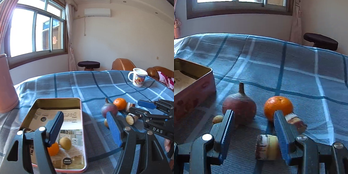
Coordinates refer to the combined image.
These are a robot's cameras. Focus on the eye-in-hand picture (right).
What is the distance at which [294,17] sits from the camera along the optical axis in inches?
79.88

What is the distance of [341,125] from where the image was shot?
0.19 meters

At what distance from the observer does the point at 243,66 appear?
0.34m

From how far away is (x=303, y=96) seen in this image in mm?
259

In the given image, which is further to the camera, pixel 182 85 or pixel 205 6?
pixel 205 6

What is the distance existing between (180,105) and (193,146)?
137 mm

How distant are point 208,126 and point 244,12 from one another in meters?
1.49

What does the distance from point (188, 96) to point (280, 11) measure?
2064mm

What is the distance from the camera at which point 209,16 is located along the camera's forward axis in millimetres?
1041

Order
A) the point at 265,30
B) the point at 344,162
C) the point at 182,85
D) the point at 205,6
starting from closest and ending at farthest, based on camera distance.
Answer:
the point at 344,162
the point at 182,85
the point at 205,6
the point at 265,30

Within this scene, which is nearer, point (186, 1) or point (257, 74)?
point (257, 74)

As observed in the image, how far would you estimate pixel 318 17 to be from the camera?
1.95m

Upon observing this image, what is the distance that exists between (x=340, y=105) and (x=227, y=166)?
9.89 inches

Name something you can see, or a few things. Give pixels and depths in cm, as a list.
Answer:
- blue checked tabletop (324, 94): 26.3 cm

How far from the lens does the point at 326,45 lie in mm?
1656

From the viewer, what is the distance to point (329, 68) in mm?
342

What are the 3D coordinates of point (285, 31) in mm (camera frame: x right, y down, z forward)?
(453, -989, 2096)

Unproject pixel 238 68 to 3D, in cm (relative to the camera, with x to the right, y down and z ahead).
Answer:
(-5.9, -5.0, 32.9)
